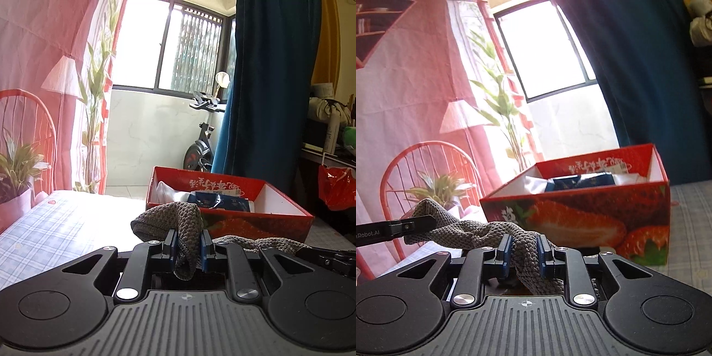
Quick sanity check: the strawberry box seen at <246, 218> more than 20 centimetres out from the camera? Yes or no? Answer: Yes
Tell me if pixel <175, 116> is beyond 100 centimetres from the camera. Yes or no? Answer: Yes
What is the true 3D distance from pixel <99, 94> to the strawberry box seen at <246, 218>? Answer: 83.7 centimetres
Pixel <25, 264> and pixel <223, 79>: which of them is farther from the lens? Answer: Pixel <223, 79>
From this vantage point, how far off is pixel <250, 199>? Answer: 53.9 centimetres
